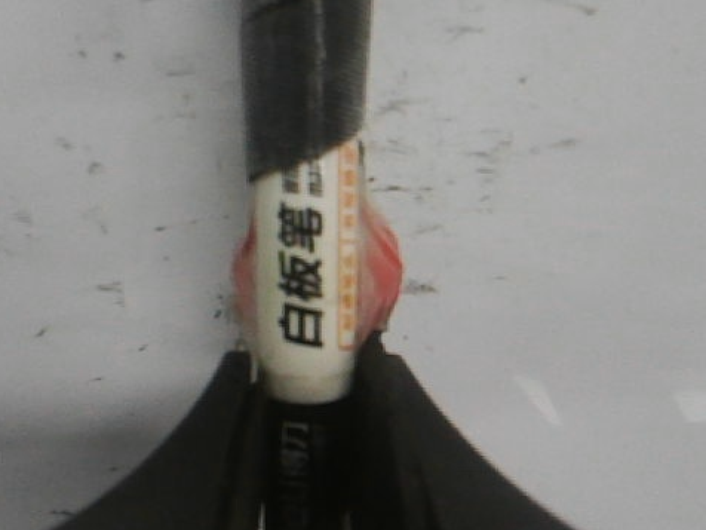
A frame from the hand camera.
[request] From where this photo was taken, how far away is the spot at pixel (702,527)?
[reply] About 7.2 in
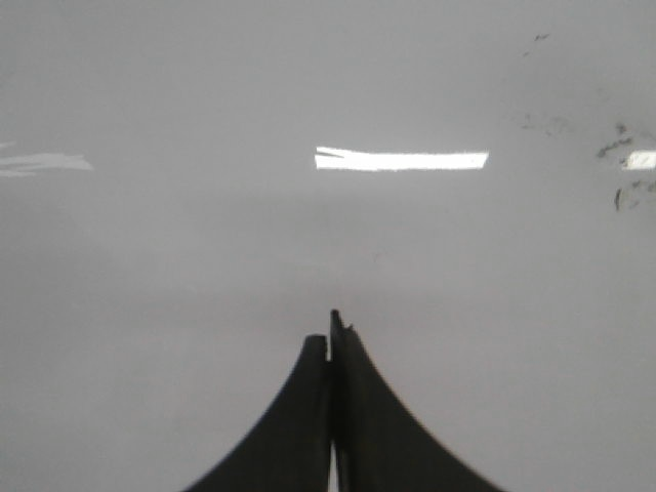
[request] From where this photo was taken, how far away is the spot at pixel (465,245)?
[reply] About 13.4 in
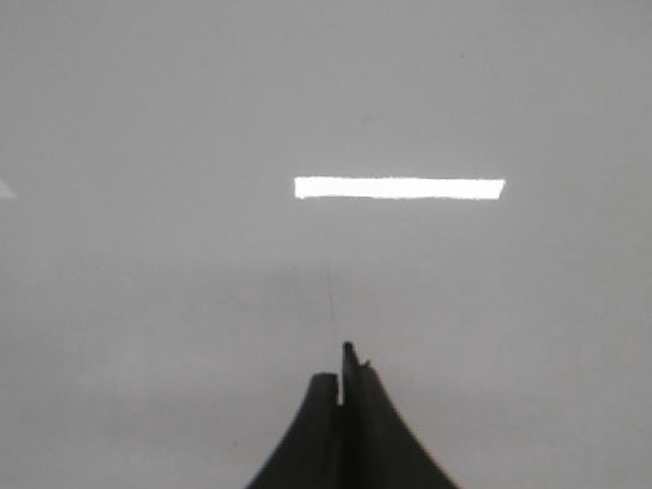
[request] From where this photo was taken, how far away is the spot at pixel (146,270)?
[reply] About 12.4 in
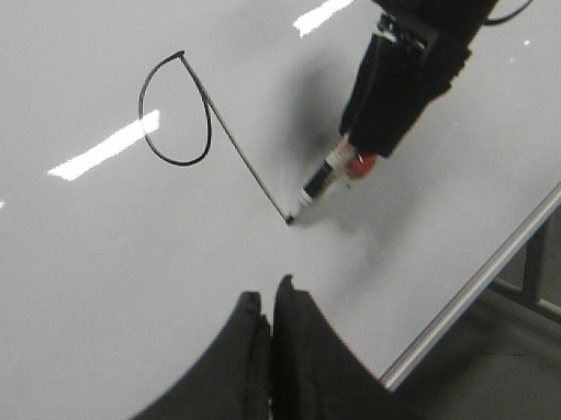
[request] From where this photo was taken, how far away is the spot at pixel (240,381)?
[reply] About 3.3 in
